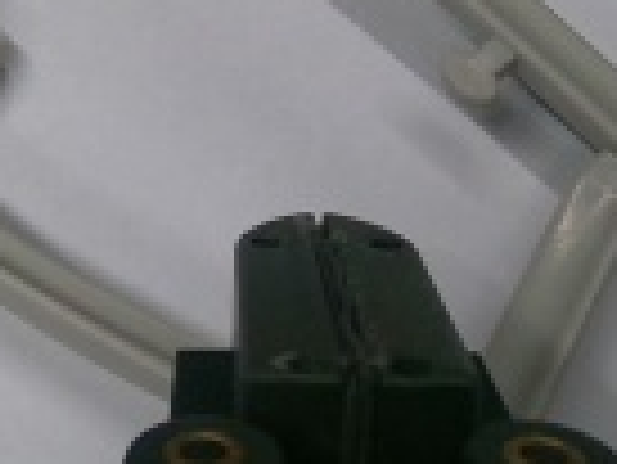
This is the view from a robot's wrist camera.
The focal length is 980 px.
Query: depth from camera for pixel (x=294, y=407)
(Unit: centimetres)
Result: approx. 7.9 centimetres
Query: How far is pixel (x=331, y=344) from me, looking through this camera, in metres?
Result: approx. 0.084 metres
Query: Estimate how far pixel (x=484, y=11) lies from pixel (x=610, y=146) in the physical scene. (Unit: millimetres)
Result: approx. 30 millimetres
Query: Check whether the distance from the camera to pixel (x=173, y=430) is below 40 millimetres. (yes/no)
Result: no
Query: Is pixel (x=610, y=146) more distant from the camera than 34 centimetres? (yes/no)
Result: no
